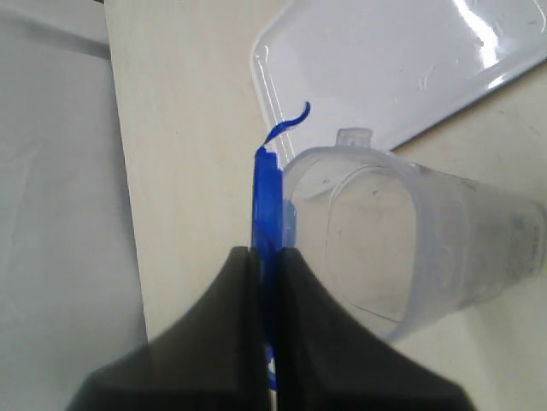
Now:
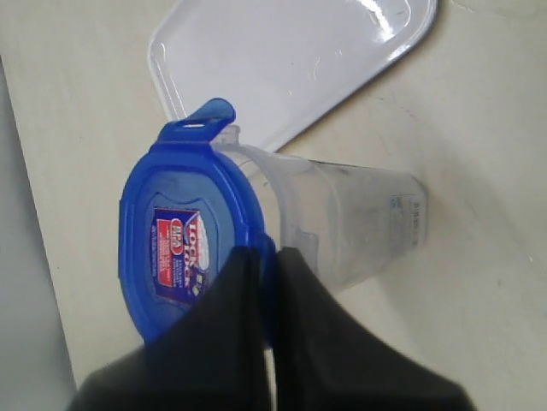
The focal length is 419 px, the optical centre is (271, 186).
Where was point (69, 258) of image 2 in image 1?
[156, 243]
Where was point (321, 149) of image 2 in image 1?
[426, 160]
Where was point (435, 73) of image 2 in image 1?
out of view
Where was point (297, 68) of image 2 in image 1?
[406, 75]
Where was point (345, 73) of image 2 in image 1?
[462, 83]
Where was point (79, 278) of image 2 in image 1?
[163, 264]
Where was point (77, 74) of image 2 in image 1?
[180, 72]
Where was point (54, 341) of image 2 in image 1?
[134, 319]
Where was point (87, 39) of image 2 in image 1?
[193, 40]
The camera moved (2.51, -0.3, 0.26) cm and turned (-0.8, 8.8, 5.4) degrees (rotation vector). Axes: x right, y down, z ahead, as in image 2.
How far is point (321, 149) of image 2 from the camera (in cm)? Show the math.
In image 1: (426, 160)
Lens distortion: small
Corrected for the turn = (426, 160) rotated by (0.8, -8.8, -5.4) degrees = (353, 144)
Parallax in x = 353 − 321 = 32 px
Pixels from centre = 353 − 271 = 82 px
Depth = (focal length × move right − pixels from centre × move ahead) ÷ parallax = (419 × 2.51 − 82 × 0.26) ÷ 32 = (1051.69 − 21.32) ÷ 32 = 1030.37 ÷ 32 = 32.2 cm
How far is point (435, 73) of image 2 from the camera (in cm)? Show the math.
In image 1: out of view, so can't triangulate
Estimated depth ≈ 27.4 cm
